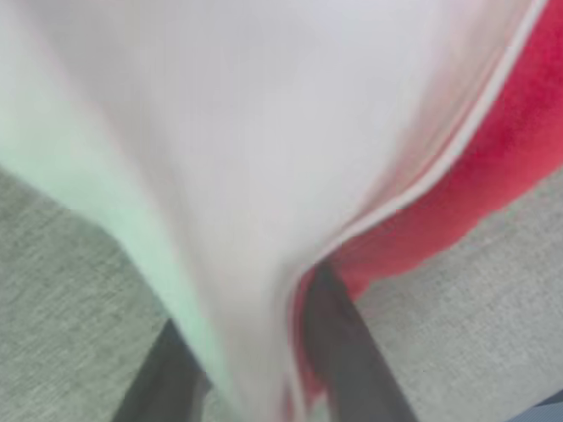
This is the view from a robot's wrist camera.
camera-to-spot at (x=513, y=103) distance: 87 millimeters.
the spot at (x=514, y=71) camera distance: 84 millimeters.
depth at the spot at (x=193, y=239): 88 millimeters.
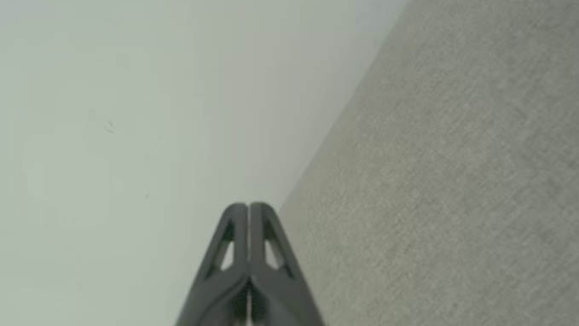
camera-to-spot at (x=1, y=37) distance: 552 millimeters.
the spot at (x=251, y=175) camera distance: 693 millimeters.
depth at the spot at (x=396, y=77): 338 millimeters.
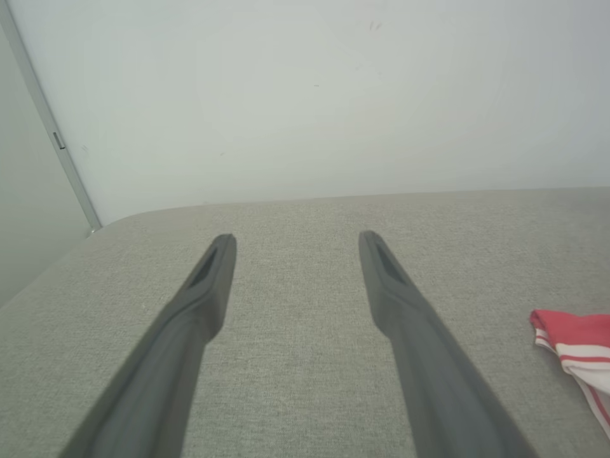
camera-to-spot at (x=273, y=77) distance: 591 millimeters.
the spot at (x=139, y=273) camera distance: 362 millimeters.
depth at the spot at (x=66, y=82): 620 millimeters.
